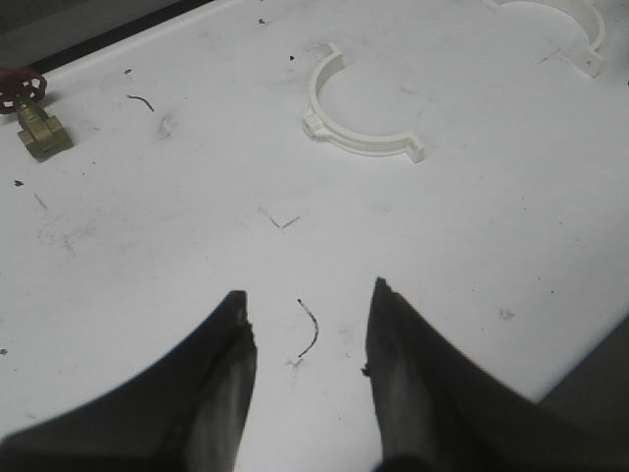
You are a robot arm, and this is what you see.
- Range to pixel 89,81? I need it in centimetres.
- ~46.9 cm
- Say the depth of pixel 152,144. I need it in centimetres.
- ~43.0 cm
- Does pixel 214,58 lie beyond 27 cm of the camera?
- Yes
